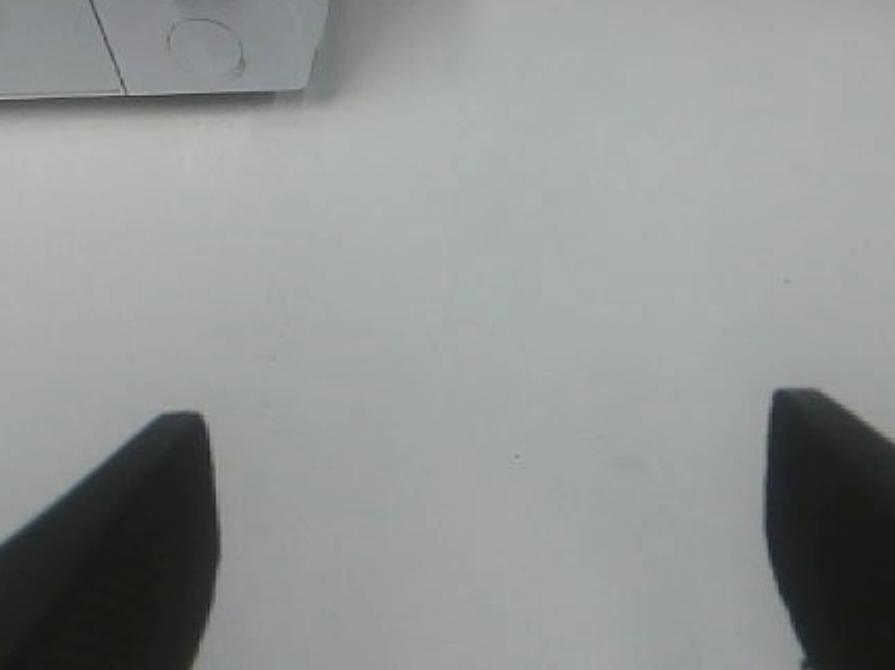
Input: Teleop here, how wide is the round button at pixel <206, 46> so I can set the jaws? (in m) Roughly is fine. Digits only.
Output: 0.03
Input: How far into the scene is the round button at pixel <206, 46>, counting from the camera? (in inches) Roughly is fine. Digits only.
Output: 19
